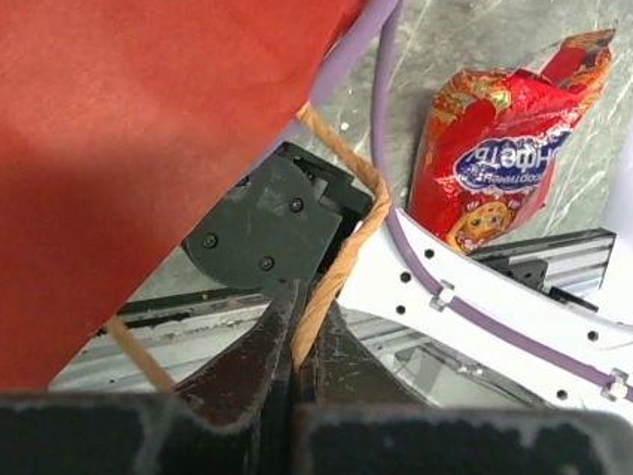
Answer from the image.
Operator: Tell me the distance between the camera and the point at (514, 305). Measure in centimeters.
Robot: about 29.9 cm
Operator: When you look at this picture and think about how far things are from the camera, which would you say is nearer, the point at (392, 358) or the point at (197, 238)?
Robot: the point at (197, 238)
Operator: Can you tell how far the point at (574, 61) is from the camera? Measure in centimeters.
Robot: about 50.3 cm
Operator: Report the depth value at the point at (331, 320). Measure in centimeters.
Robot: about 12.7 cm
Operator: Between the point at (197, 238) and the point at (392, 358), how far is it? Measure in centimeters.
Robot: about 45.0 cm
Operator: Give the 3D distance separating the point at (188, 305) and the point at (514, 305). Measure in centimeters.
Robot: about 25.6 cm
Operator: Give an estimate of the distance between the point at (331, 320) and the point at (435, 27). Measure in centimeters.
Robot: about 44.1 cm
